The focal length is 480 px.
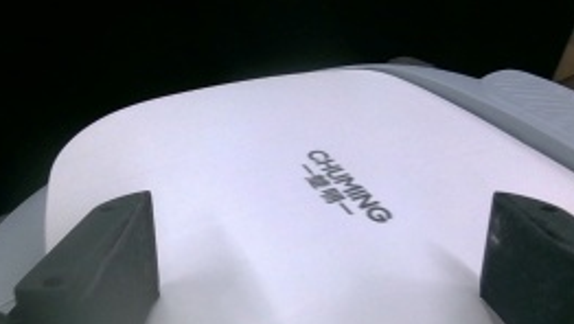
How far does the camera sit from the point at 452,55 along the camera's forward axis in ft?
5.34

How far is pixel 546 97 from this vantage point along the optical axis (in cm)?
17.6

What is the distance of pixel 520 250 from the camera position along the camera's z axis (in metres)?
0.09

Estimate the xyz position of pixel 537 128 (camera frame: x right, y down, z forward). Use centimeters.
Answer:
(8.6, -1.2, 16.5)

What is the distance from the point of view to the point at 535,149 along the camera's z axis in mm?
171

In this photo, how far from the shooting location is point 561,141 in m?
0.15

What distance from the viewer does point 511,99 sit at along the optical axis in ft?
0.59

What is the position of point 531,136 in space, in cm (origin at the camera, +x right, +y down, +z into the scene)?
(8.6, -0.9, 16.9)

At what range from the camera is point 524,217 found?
0.09 m

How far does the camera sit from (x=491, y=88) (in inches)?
7.45

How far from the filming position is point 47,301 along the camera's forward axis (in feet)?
0.21
